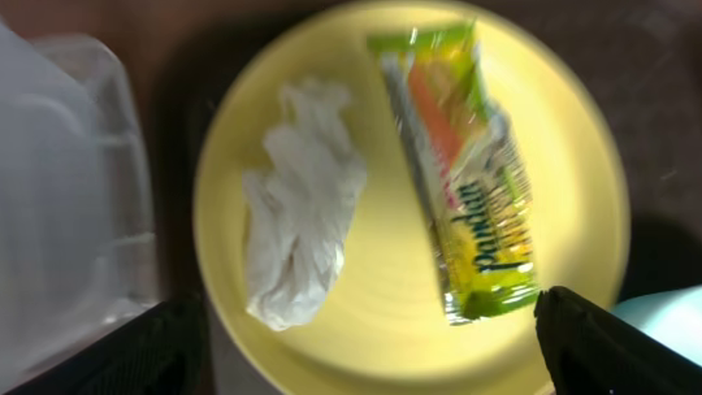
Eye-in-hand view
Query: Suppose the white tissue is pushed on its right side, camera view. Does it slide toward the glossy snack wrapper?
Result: No
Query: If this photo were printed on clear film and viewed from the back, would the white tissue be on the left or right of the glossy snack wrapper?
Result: Right
